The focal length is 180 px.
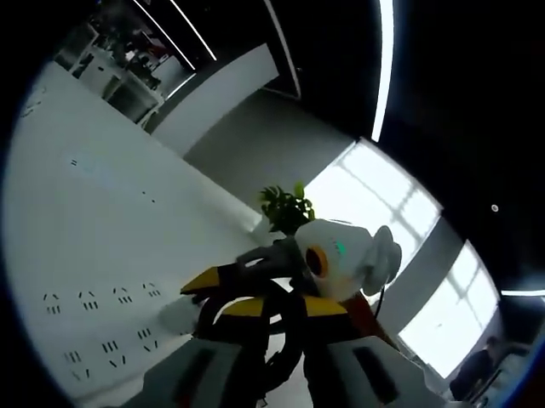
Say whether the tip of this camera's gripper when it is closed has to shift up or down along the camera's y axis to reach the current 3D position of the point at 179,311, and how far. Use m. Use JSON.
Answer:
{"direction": "down", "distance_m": 0.044}

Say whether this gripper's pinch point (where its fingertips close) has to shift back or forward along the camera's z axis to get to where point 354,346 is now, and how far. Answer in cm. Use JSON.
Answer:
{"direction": "back", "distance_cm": 7.2}

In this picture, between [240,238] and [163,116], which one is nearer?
[240,238]

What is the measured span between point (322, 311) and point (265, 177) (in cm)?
266.3

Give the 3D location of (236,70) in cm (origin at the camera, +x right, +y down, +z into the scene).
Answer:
(-66.4, -219.8, 204.4)

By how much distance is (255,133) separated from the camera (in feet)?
9.522

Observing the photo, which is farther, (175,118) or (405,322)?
(175,118)

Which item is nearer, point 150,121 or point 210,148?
point 150,121

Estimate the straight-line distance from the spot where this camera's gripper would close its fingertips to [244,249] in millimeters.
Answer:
342

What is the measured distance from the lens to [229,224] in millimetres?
508

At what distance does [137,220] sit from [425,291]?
2662mm

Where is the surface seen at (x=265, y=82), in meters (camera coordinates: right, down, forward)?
(-0.253, -2.286, 2.532)

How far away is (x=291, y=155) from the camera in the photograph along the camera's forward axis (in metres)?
2.651

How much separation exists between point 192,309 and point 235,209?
2.007ft

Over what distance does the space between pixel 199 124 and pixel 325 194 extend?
2.267 m

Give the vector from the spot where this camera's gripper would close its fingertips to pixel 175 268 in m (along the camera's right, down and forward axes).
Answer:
(-0.122, 0.015, 0.059)

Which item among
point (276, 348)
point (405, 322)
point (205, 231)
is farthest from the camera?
point (405, 322)

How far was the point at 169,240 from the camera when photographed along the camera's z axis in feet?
0.690

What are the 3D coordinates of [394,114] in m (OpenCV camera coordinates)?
(1.500, -1.299, 1.729)

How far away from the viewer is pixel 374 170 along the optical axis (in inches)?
90.70

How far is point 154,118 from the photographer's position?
2.038 m

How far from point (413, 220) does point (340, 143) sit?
1.585 meters

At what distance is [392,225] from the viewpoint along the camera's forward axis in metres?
2.054

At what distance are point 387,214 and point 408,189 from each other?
1.780 ft

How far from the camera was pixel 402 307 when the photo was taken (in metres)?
1.625

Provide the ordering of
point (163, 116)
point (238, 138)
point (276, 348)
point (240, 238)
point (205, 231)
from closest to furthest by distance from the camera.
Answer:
point (276, 348) → point (205, 231) → point (240, 238) → point (163, 116) → point (238, 138)

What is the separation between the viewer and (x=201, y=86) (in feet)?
6.406
